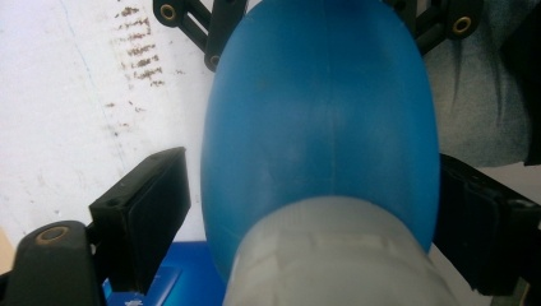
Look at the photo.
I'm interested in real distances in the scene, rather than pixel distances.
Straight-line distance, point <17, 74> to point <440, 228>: 0.39 meters.
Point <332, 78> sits 0.06 meters from the camera.
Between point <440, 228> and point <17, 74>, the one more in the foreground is point <440, 228>.
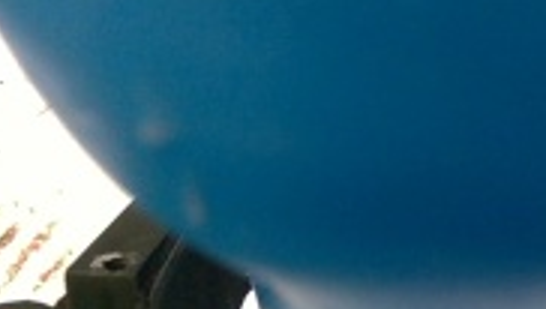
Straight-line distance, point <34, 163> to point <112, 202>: 0.04 meters.
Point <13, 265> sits 0.22 meters from the camera.
